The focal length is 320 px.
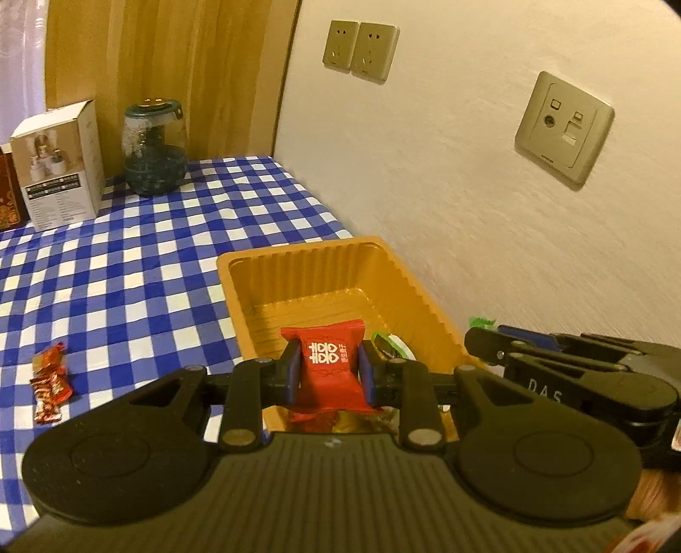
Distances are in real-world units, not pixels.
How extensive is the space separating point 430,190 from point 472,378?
0.325 m

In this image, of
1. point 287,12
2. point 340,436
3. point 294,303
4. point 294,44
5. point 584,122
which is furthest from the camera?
point 294,44

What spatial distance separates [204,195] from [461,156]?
42.5 cm

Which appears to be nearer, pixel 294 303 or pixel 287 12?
pixel 294 303

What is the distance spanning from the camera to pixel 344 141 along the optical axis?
49.0 cm

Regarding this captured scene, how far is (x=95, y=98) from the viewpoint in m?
0.394

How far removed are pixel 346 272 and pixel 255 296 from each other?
119mm

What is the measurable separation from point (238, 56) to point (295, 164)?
0.265 metres

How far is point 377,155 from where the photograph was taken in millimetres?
437

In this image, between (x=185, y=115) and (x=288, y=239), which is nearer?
(x=288, y=239)

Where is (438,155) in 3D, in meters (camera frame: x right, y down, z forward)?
(0.128, -0.136, 0.349)

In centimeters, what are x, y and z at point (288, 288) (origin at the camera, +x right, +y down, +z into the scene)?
(-5.0, 2.3, 37.5)

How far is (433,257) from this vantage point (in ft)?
1.289

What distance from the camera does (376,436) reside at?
6.1 cm

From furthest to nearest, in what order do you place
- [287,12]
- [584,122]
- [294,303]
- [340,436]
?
[287,12], [294,303], [584,122], [340,436]

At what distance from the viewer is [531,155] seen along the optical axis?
0.251 meters

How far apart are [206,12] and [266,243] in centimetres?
45.9

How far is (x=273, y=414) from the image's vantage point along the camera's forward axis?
0.210m

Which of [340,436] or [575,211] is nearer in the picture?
[340,436]

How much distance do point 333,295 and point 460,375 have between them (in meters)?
0.317

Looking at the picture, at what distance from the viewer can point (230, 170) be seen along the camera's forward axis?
613 millimetres

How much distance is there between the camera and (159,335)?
12.04 inches

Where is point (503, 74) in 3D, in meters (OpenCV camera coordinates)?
(0.177, -0.199, 0.245)
